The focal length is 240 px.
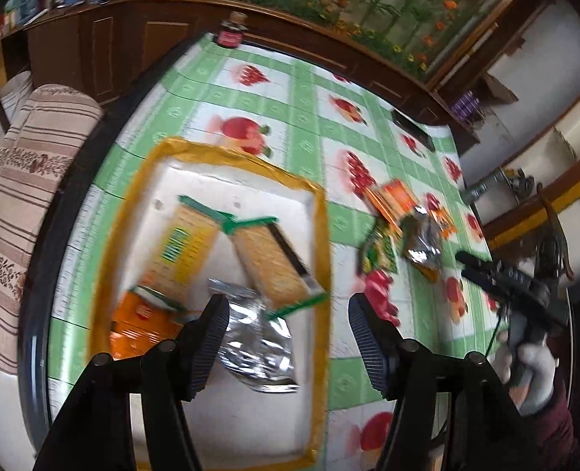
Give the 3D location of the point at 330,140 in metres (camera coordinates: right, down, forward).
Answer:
(0.067, -0.159, 0.382)

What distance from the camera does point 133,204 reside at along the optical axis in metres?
0.177

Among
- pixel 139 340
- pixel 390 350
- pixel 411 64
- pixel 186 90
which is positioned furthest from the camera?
pixel 411 64

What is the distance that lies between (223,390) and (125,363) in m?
0.139

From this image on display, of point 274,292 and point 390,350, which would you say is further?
point 274,292

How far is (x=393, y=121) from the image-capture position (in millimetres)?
548

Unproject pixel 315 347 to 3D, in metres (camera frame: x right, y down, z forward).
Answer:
(0.024, 0.105, 0.211)

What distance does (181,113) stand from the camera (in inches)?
11.24

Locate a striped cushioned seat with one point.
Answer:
(28,197)

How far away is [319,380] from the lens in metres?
0.189

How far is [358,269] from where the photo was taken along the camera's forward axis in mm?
290

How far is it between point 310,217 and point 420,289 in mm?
205

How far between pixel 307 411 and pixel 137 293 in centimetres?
18.9

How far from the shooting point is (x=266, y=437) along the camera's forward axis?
0.164 meters

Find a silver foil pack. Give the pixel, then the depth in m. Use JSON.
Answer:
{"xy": [257, 343], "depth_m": 0.183}

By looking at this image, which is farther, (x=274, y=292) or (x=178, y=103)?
(x=178, y=103)

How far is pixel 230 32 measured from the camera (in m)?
0.381

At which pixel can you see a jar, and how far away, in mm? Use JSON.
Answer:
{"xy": [232, 31], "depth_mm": 381}

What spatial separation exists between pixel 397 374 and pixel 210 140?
0.309m

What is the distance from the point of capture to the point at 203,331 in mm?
86

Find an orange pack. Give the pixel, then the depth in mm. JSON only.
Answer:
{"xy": [143, 327], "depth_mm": 156}
